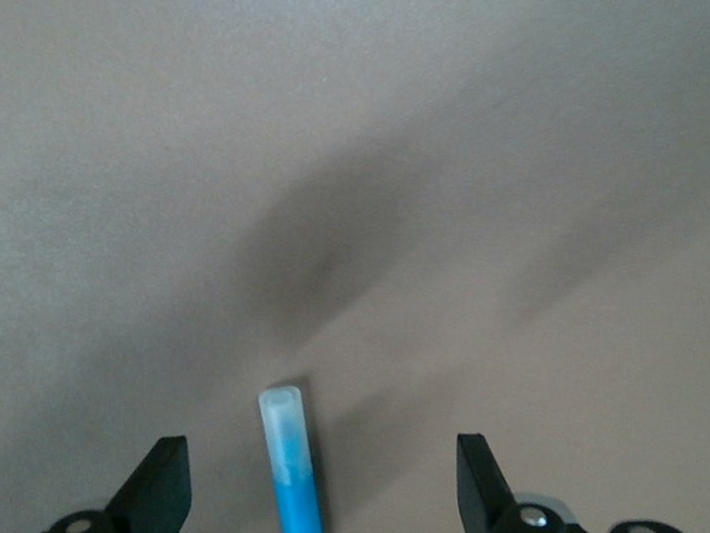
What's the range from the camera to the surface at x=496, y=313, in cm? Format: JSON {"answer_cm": 20.7}
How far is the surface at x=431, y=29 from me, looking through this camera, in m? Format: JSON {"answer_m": 0.173}
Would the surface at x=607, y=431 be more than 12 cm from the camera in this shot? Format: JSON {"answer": true}
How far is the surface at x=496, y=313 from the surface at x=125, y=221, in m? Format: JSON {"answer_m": 0.136}
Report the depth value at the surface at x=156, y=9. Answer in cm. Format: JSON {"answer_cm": 16.2}
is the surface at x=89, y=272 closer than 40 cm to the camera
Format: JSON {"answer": true}
